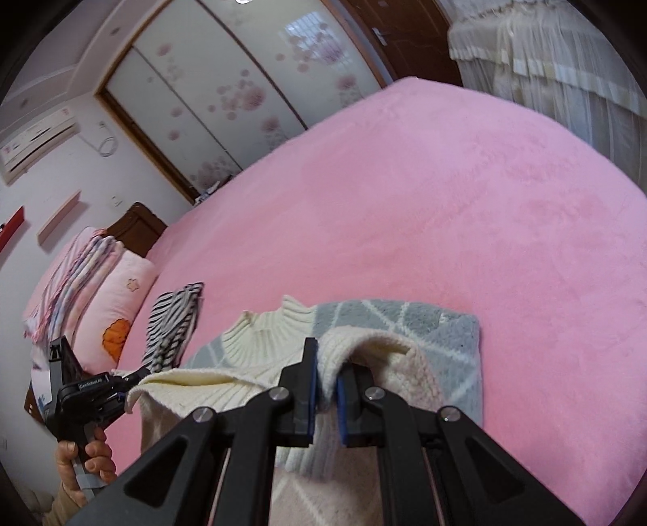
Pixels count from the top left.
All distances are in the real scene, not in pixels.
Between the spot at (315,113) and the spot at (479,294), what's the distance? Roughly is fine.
Best guess: 1.94 m.
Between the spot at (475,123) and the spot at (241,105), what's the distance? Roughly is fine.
Best guess: 1.89 m.
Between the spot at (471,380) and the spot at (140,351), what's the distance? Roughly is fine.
Best guess: 0.83 m.
